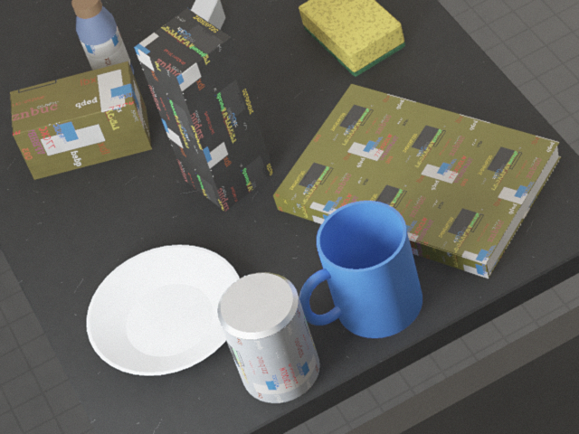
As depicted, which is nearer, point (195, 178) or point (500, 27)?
point (195, 178)

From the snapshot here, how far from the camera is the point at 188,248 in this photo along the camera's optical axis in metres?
1.71

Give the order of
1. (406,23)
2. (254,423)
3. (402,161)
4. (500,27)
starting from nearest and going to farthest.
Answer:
(254,423) → (402,161) → (406,23) → (500,27)

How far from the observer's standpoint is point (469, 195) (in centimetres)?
168.2

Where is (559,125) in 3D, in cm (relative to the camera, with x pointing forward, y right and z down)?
(298.8, 46.6, -15.8)

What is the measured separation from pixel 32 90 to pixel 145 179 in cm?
15.4

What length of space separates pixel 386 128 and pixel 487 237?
0.18 meters

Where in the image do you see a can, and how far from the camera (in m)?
(269, 337), 1.519 m

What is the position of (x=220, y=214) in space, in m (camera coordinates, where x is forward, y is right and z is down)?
(1.763, -0.071, -0.002)

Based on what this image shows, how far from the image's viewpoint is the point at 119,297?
170.5 cm

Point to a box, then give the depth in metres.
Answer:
(205,108), 1.664 metres

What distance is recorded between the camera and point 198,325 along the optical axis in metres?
1.67

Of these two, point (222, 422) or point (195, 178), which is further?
point (195, 178)

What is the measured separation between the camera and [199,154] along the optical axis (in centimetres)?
170.9

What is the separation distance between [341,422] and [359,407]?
0.04 meters

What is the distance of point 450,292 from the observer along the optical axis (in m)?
1.64

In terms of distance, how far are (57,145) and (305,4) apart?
312mm

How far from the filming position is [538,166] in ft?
5.54

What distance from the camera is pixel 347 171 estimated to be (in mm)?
1735
